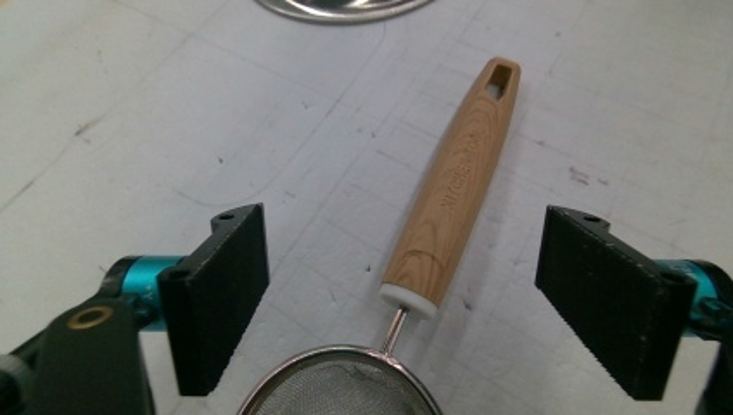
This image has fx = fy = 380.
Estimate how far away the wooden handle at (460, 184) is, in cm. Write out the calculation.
Real span ≈ 2.3 cm
Endpoints: (427, 172), (485, 194)
Span in pixels = √((485 − 427)² + (194 − 172)²) = 62 px
Distance = focal length × real span / span in pixels = 380 × 2.3 / 62 = 14.1 cm
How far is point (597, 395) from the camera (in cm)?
12.3
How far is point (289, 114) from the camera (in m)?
0.181
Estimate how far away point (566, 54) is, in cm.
18.6
